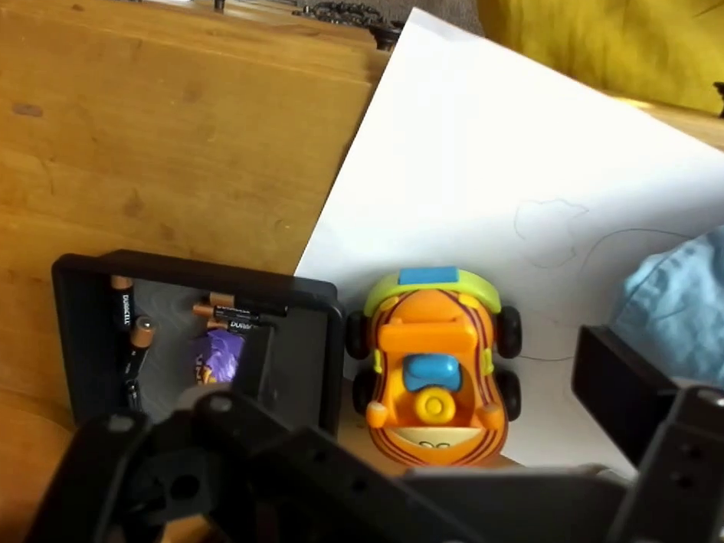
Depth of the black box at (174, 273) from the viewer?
302 millimeters
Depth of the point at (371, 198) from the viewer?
312 millimeters
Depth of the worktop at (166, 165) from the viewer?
325 millimeters
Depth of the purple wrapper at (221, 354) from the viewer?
344 millimeters
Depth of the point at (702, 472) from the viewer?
92 millimeters
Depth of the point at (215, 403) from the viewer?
112 millimeters
